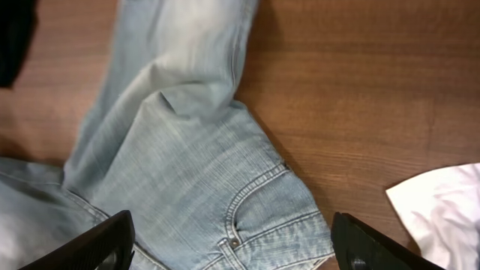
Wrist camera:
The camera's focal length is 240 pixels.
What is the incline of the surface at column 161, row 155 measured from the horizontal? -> 0 deg
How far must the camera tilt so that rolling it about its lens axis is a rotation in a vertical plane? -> 77 deg
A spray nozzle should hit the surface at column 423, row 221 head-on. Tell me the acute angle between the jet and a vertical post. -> 9 deg
